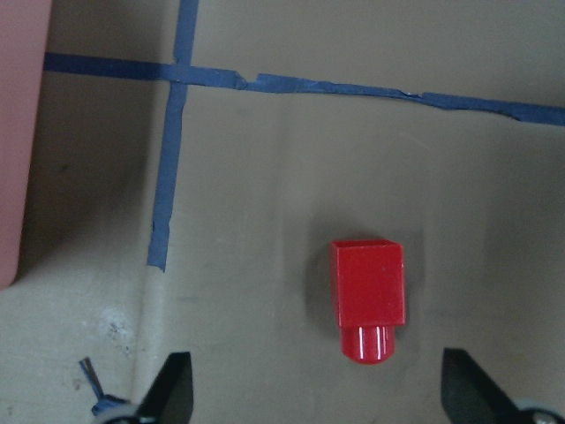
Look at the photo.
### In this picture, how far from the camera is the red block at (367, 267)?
7 inches

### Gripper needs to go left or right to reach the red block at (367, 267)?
right

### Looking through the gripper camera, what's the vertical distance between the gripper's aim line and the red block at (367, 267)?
up by 1 inch

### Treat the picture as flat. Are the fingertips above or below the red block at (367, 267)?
below

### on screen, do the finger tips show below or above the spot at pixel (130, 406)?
above

